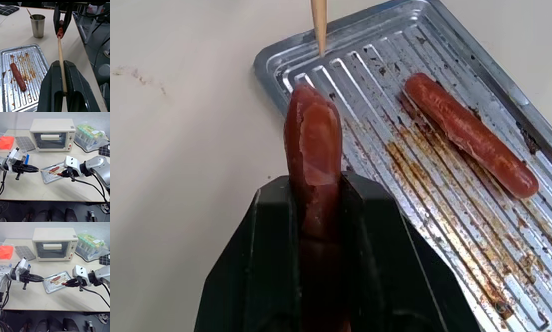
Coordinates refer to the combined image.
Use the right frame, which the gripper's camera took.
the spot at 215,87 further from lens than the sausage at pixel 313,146 yep
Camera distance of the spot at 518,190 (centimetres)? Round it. 22 cm
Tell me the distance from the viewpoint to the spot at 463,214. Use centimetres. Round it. 22 cm
